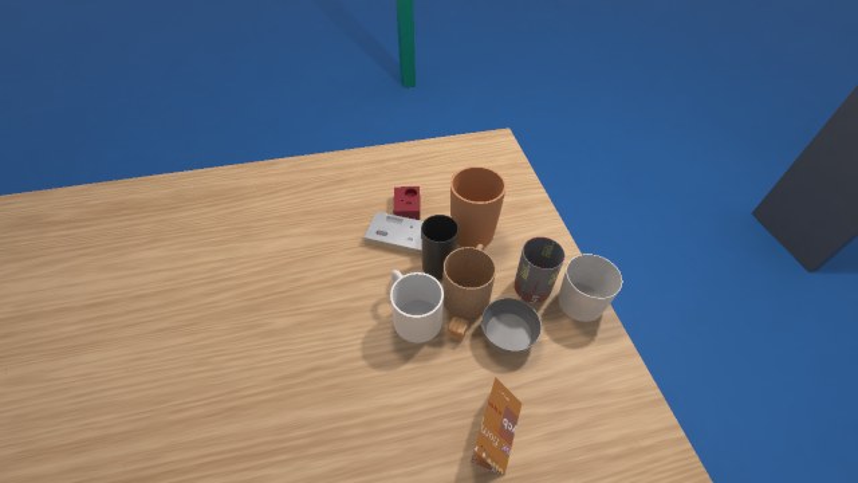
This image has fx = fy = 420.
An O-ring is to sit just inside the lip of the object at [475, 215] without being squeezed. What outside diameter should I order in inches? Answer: 4 inches
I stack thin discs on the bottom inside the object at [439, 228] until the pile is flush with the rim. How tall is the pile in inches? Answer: 4 inches
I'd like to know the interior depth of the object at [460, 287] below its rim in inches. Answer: 4 inches
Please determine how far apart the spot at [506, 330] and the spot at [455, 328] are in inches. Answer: 4 inches
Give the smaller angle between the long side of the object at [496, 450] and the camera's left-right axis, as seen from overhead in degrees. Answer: 69 degrees
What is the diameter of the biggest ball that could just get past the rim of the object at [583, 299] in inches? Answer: 3 inches
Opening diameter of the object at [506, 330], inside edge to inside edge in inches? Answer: 4 inches
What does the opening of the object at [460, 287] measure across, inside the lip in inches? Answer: 3 inches
